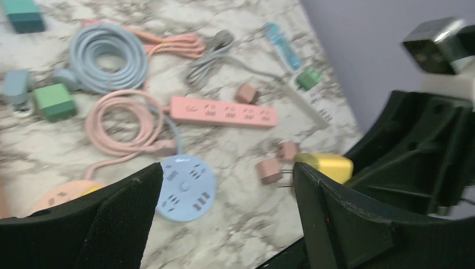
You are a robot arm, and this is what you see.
Question: To get the yellow plug seen at (332, 165) onto the green plug seen at (53, 98), is the required image direction down or up?
Options: down | up
Answer: up

Question: After a forward step of 95 mm, would the gripper's fingertips sit beyond the green plug seen at (53, 98)?
Options: No | Yes
Answer: No

Question: In which horizontal direction in the image must the yellow plug seen at (332, 165) be moved to line up with the gripper?
Options: right | left
Answer: left

Question: For alignment with the gripper, which side of the frame should the teal plug seen at (30, 16) be shifted toward?
Options: left | right
Answer: right

Question: which direction in depth does the green plug seen at (53, 98) travel to get to the yellow plug seen at (332, 165): farther from the camera or closer to it?
Options: closer | farther
Answer: closer

Question: Based on the image, should the gripper go left or right to retreat from the green plug seen at (53, 98)?
Options: right | left
Answer: right

Question: Thinking about the teal plug seen at (30, 16), would the yellow plug seen at (332, 165) need to go farther away from the camera or closer to the camera to end up in the same spot?
Options: farther | closer
Answer: farther

Question: From the yellow plug seen at (332, 165), is the teal plug seen at (30, 16) down or up in the frame?
Options: up | down
Answer: up

